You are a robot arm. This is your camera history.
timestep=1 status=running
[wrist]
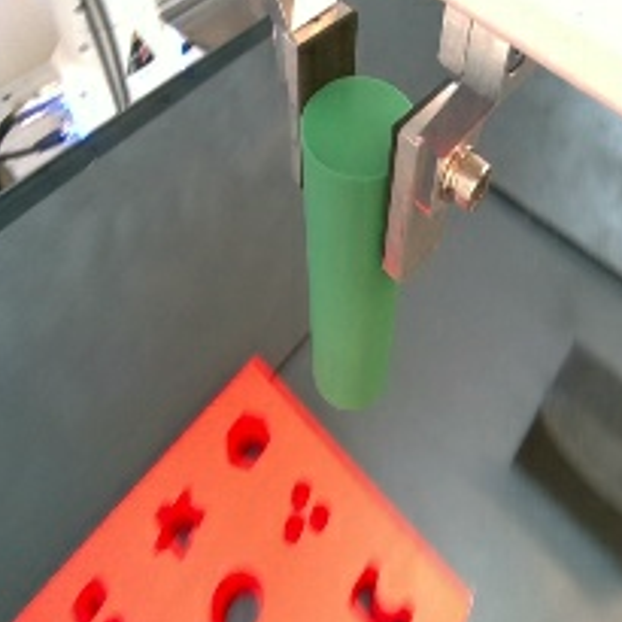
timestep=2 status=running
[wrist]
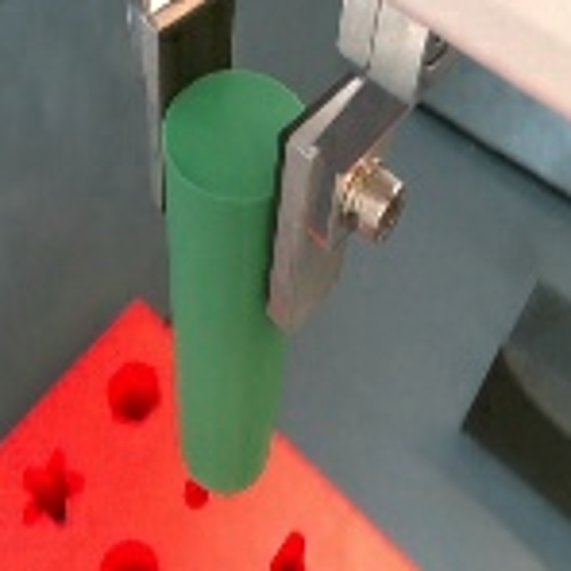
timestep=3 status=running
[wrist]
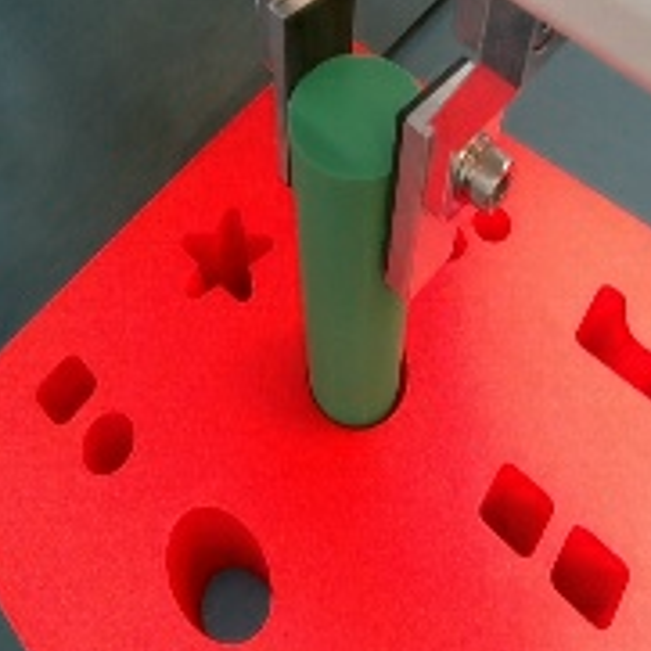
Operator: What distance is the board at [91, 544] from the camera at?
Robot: 18 centimeters
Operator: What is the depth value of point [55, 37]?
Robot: 24 centimeters
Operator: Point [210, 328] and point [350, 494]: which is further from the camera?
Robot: point [210, 328]
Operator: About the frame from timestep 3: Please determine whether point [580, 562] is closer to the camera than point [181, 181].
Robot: yes
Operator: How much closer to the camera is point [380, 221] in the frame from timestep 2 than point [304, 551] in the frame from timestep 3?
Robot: 6 centimeters
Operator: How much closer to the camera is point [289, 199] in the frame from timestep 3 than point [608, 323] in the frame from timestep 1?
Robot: 25 centimeters
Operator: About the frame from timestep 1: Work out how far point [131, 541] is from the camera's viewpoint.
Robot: 36 centimeters
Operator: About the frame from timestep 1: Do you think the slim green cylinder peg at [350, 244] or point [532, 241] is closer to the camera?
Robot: the slim green cylinder peg at [350, 244]
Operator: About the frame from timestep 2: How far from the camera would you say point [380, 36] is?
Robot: 10 centimeters
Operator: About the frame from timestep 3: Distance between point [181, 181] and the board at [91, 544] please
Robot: 12 centimeters
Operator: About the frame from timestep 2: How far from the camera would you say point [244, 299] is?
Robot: 14 centimeters
